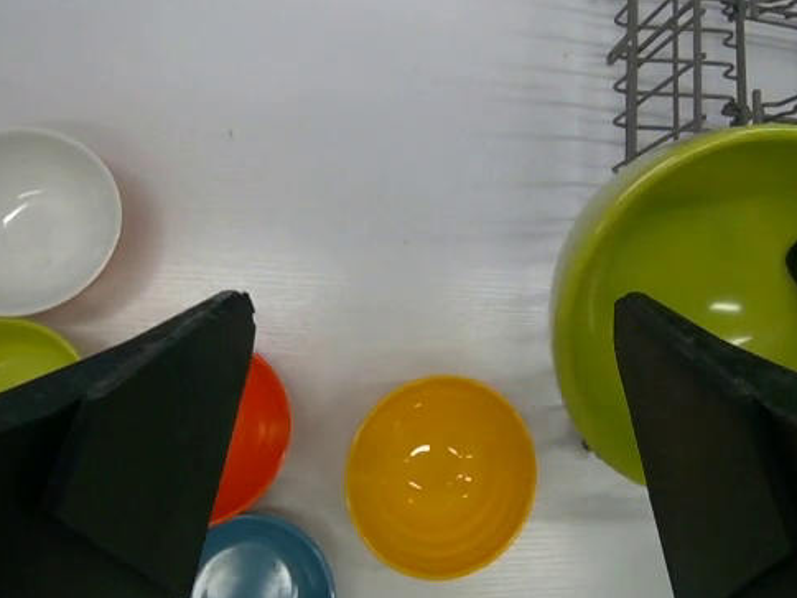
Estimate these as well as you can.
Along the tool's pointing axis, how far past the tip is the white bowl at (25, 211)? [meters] Roughly 0.19 m
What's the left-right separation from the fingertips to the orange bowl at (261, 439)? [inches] Left: 5 in
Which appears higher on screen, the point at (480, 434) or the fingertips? The fingertips
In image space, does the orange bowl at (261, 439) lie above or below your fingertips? Below
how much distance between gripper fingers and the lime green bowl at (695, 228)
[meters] Roughly 0.09 m
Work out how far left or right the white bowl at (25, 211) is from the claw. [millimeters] Left: 280 mm
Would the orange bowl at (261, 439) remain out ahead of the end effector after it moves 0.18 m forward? No
